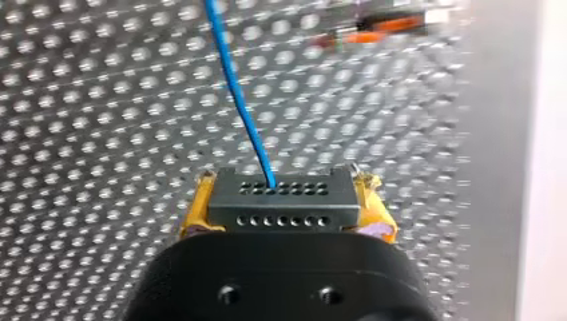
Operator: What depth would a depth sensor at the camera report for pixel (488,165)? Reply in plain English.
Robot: Close to 33.5 centimeters.
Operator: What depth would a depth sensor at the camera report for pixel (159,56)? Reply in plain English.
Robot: Close to 29.3 centimeters.
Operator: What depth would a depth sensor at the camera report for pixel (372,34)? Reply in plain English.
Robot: Close to 29.7 centimeters.
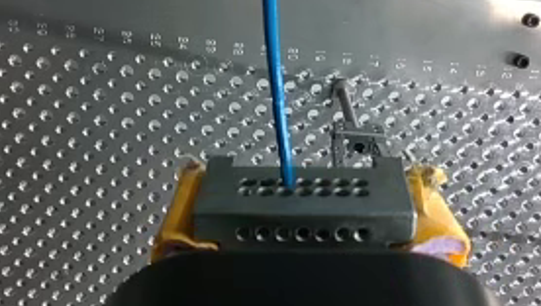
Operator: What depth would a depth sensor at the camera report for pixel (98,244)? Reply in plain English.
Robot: Close to 52.0 centimeters.
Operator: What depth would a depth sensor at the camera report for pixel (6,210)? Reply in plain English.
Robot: Close to 51.2 centimeters.
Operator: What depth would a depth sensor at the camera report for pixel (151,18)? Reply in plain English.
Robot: Close to 44.8 centimeters.
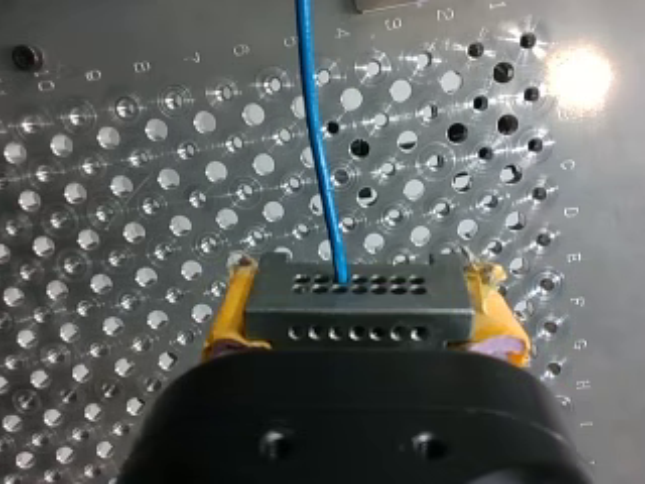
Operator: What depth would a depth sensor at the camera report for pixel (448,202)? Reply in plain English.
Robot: Close to 27.1 centimeters.
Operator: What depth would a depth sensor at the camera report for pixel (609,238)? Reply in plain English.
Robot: Close to 26.9 centimeters.
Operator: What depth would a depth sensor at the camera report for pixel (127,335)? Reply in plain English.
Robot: Close to 29.5 centimeters.
